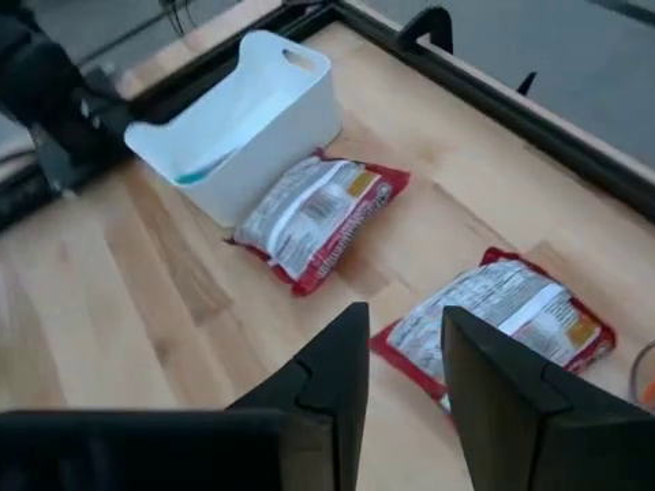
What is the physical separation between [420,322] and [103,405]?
0.294 m

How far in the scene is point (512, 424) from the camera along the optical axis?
0.064m

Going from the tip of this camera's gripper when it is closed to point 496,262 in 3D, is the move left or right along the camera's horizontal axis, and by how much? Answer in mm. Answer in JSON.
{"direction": "right", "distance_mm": 109}

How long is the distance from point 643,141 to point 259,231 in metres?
1.513

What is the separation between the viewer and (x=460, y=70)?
0.484 meters

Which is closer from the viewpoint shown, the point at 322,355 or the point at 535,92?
the point at 322,355

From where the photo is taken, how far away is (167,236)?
1.615 ft

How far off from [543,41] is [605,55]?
0.245m

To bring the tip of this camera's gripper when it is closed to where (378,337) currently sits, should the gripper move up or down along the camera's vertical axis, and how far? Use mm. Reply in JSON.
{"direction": "down", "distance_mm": 47}

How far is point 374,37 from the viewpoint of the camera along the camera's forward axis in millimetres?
562

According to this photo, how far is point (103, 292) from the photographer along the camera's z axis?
1.558ft

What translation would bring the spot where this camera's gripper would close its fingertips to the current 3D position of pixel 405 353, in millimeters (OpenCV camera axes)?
(33, 54, 189)

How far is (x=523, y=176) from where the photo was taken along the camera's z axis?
1.323 ft

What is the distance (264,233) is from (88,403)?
0.711ft

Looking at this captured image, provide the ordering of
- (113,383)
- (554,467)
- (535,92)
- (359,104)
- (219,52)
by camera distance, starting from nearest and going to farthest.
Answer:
(554,467) < (113,383) < (359,104) < (219,52) < (535,92)

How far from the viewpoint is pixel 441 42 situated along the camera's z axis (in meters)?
0.539

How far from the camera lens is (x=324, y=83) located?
0.440 meters

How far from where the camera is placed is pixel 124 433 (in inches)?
1.40

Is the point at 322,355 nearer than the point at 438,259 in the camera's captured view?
Yes

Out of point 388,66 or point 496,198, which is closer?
point 496,198

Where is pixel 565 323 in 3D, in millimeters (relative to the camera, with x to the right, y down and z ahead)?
(161, 53, 285)

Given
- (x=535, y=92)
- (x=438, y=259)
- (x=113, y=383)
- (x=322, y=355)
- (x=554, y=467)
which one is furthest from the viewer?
(x=535, y=92)

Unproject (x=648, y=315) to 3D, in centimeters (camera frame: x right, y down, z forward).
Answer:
(24.0, 5.3, 30.9)

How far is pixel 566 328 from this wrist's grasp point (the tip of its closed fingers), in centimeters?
22.9

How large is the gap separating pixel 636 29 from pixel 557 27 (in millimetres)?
295

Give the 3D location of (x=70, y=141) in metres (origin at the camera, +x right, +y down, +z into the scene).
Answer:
(-0.301, -0.123, 0.547)

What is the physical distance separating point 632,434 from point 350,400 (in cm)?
4.1
